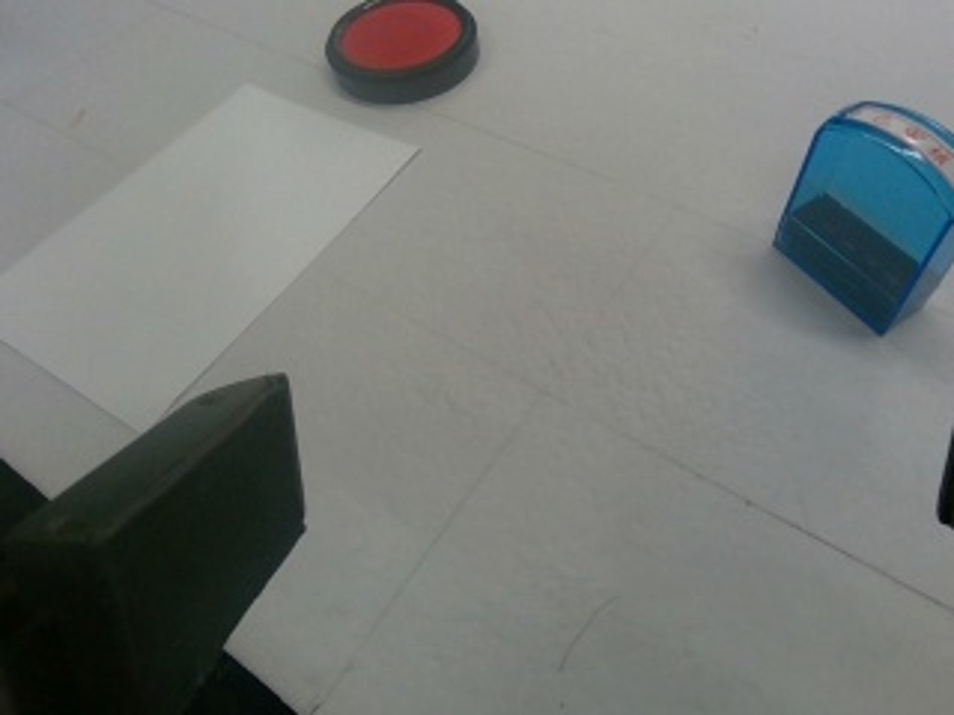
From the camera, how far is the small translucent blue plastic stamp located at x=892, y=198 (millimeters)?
Depth: 179 millimeters.
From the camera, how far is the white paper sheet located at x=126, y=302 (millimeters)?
Depth: 237 millimeters.
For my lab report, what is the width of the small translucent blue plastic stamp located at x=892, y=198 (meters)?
0.050 meters
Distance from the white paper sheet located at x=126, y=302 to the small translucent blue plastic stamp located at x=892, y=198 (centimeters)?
My estimate is 25.9 centimeters.
